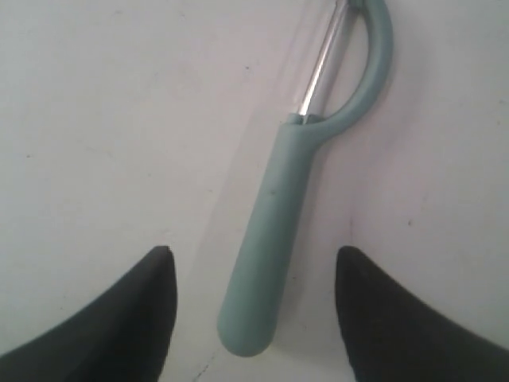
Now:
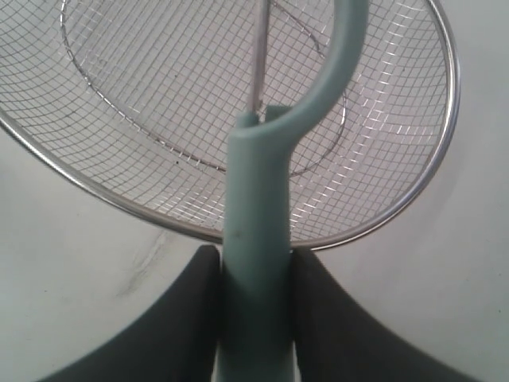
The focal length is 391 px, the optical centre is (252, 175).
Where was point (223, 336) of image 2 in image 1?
moved
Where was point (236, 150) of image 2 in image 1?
moved
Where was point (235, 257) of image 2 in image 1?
moved
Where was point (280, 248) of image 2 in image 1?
moved
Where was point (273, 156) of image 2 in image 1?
moved
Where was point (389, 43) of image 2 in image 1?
out of view
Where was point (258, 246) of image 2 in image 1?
moved
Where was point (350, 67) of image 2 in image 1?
moved
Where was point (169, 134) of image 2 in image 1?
out of view
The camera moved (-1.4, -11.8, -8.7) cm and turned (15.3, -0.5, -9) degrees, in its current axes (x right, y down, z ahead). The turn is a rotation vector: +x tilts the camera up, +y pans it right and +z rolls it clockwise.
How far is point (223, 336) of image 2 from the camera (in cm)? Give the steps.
In image 1: it moved, so can't triangulate
Estimated depth: about 10.4 cm
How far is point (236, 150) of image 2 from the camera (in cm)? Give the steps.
In image 1: it moved, so can't triangulate
Estimated depth: about 10.6 cm
